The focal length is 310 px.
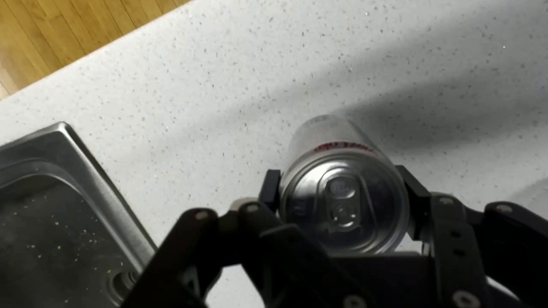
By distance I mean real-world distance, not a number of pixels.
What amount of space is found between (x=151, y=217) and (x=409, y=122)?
283mm

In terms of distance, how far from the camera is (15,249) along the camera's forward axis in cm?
53.3

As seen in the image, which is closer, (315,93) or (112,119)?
(315,93)

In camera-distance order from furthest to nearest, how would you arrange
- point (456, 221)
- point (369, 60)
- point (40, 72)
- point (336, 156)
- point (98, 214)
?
point (40, 72)
point (98, 214)
point (369, 60)
point (336, 156)
point (456, 221)

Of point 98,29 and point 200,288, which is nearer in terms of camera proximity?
point 200,288

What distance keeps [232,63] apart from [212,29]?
3.1cm

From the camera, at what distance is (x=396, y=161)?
0.970 feet

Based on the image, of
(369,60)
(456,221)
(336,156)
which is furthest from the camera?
(369,60)

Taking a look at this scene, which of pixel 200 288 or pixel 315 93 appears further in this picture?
pixel 315 93

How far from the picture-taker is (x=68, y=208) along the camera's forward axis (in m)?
0.482

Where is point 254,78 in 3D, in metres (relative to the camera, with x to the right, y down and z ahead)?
(-0.020, -0.067, 0.276)

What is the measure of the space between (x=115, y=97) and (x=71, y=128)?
0.062m

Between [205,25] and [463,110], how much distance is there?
23.1cm

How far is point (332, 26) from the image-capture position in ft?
0.834

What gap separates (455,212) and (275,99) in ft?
0.630

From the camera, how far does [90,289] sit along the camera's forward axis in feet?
1.809

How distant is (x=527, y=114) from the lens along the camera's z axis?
0.877 ft

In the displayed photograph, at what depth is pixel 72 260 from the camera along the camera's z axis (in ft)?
1.736

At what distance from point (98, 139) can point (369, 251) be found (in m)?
0.288

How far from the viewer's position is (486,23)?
0.244 m

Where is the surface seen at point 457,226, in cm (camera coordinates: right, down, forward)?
(5.9, 2.3, 10.2)

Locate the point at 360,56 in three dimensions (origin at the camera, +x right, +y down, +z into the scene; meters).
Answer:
(0.070, -0.082, 0.262)

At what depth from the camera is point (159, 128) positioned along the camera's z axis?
0.995 ft
